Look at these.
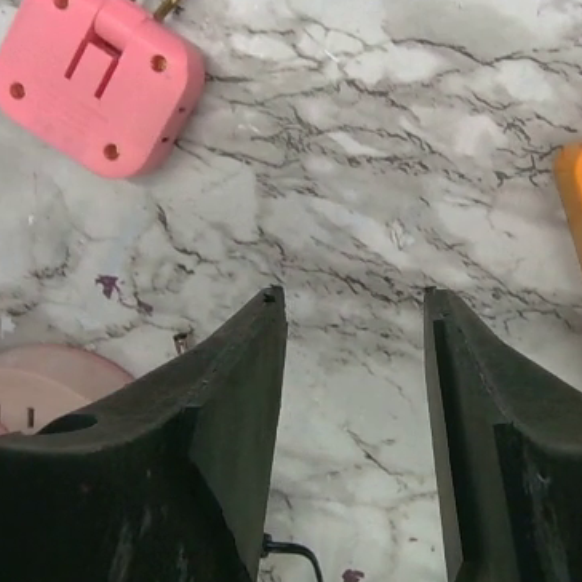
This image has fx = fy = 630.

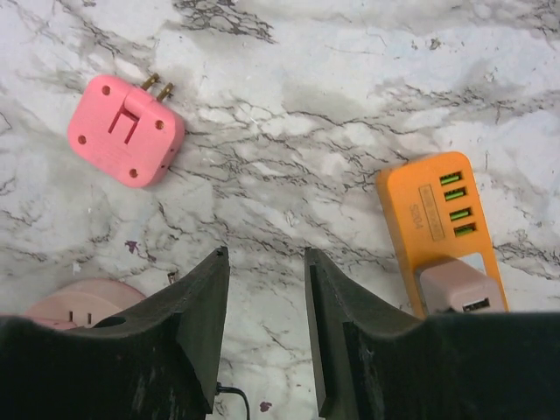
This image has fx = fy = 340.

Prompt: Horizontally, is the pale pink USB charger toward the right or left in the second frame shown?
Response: Left

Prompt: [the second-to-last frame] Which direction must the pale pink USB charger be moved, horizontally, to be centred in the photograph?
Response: Right

